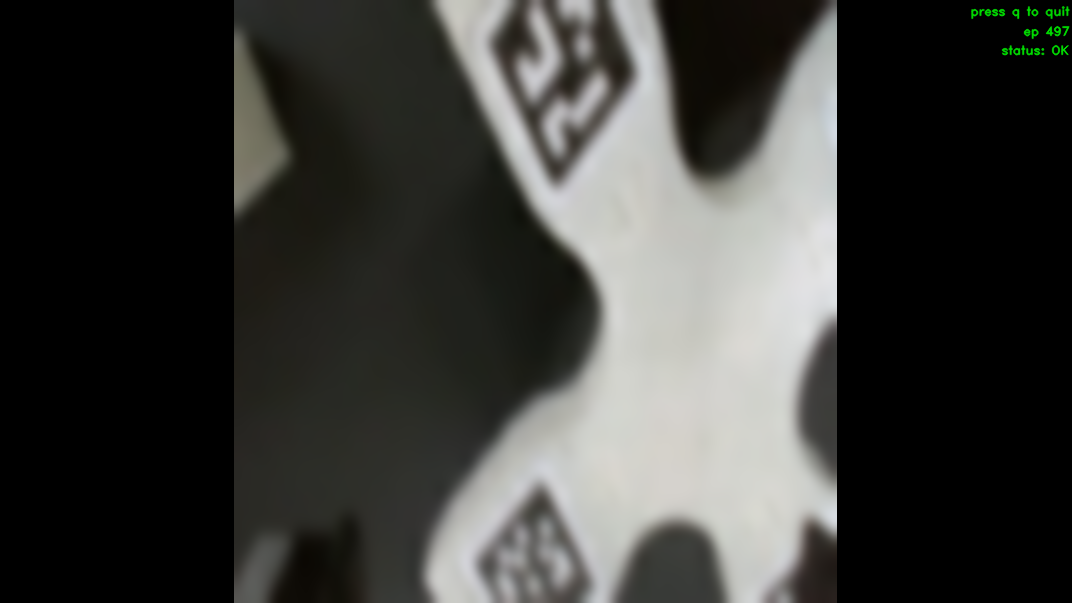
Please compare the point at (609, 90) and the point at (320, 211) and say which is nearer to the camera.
The point at (609, 90).
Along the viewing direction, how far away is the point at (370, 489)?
16.1 centimeters.
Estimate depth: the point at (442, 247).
14.4 centimeters.
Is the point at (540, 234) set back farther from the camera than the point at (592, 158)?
Yep.
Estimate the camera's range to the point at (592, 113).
9.7 centimeters.
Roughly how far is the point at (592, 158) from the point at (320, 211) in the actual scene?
8.3 centimeters.
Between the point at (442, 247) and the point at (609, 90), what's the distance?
6.4 centimeters.
